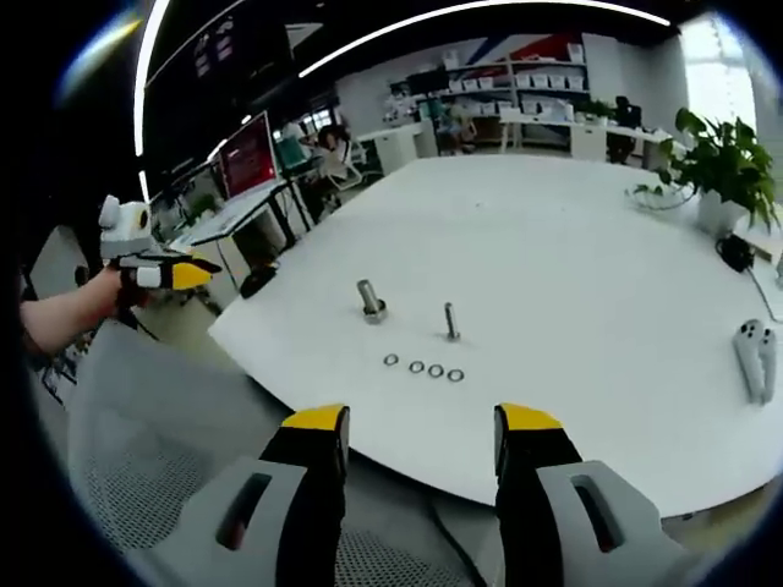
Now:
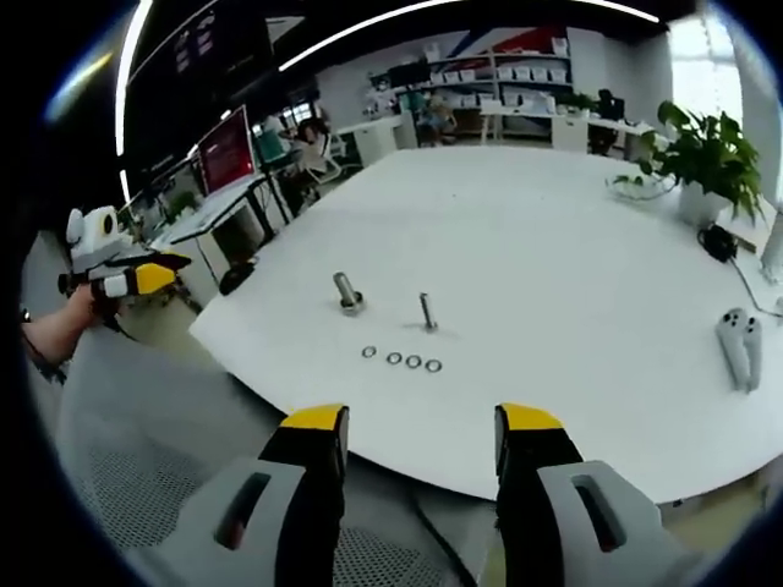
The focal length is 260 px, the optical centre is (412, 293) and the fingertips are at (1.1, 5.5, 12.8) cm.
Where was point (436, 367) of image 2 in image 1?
[458, 377]
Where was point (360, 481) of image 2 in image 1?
[378, 488]
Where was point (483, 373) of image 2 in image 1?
[504, 383]
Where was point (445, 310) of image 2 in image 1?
[469, 319]
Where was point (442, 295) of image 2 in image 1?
[465, 304]
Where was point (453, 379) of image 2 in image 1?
[474, 389]
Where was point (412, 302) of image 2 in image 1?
[436, 312]
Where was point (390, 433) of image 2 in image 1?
[410, 441]
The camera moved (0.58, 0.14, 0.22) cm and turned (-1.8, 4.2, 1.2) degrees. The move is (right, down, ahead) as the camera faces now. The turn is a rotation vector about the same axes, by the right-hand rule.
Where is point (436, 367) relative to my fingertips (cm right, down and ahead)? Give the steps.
Match in image 1: (458, 377)
Lens distortion: small
Without the rotation = (458, 377) rotated by (1.8, -4.2, -1.2) degrees = (440, 366)
Shift in x = 440 - 436 = 4 px, too small to triangulate
Depth by eye ≈ 28.8 cm
Right of the camera ≈ 2.8 cm
Down from the camera ≈ 8.5 cm
Offset = (right, down, depth) - fingertips = (2.8, 8.5, 28.8) - (1.1, 5.5, 12.8) = (1.7, 3.0, 16.0) cm
If I closed now, would that point be between the fingertips? no
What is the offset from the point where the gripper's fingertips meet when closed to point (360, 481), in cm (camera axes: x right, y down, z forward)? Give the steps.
Match in image 1: (378, 488)
Lens distortion: too large to triangulate
Depth by eye ≈ 20.8 cm
Right of the camera ≈ -5.3 cm
Down from the camera ≈ 19.1 cm
Offset = (right, down, depth) - fingertips = (-5.3, 19.1, 20.8) - (1.1, 5.5, 12.8) = (-6.4, 13.6, 8.0) cm
If I closed now, would that point be between the fingertips? no
